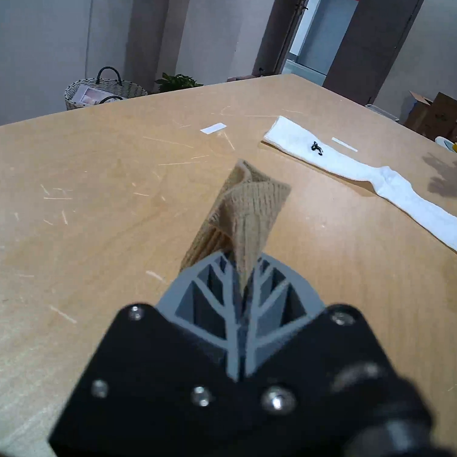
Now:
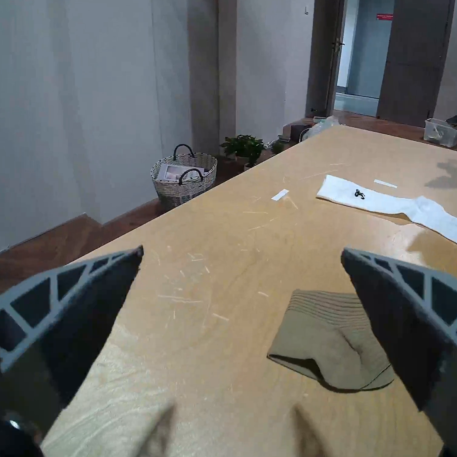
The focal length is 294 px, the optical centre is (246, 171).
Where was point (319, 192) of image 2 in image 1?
[267, 135]
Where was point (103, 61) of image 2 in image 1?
out of view
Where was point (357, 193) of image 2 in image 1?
[314, 146]
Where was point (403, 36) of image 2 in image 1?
[366, 18]
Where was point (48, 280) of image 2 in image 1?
on the gripper
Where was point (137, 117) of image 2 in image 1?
[61, 23]
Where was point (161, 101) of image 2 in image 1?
[95, 13]
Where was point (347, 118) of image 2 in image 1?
hidden
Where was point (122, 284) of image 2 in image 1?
on the gripper
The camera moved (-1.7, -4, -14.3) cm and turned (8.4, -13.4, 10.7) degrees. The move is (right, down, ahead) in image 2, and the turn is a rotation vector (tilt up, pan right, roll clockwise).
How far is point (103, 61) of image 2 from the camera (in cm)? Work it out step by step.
Match in image 1: out of view, so can't triangulate
Depth by eye ≈ 144.8 cm
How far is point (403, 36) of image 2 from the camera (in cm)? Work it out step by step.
Match in image 1: (366, 18)
Lens distortion: too large to triangulate
Depth by eye ≈ 389.9 cm
